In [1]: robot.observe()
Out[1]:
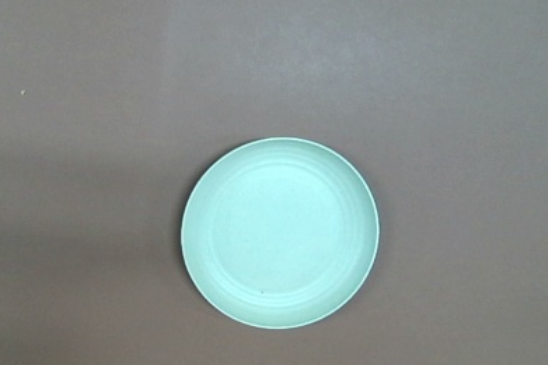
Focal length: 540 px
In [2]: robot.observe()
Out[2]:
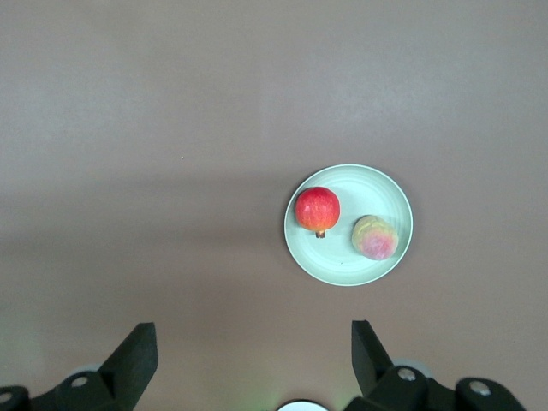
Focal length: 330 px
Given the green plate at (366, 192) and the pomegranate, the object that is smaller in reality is the pomegranate.
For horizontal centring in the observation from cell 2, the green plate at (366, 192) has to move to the left.
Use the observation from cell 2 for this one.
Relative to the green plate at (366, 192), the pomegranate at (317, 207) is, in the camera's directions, 9.4 centimetres left, 2.8 centimetres down and 4.7 centimetres back.
